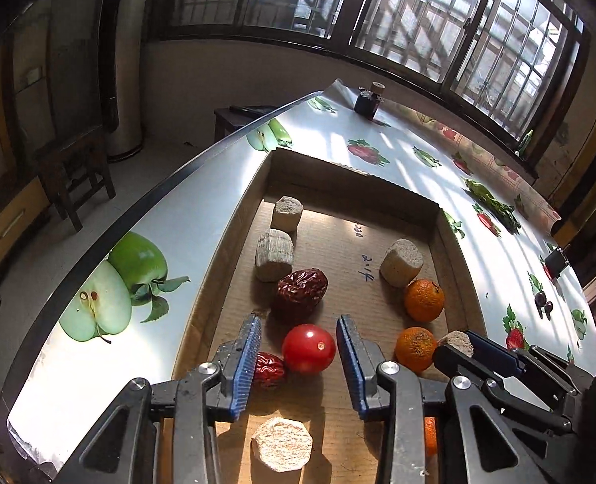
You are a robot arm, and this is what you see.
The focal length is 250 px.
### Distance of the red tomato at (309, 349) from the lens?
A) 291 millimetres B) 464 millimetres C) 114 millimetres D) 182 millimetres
C)

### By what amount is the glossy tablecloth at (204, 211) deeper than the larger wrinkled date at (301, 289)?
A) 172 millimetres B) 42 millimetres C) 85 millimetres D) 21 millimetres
B)

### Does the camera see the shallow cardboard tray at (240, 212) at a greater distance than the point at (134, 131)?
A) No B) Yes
A)

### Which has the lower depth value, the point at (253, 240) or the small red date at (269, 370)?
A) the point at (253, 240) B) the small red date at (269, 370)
B)

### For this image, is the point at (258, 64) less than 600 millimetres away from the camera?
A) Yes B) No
B)

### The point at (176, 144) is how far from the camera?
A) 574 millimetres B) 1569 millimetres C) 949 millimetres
B)

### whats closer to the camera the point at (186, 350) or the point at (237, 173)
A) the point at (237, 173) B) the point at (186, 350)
B)

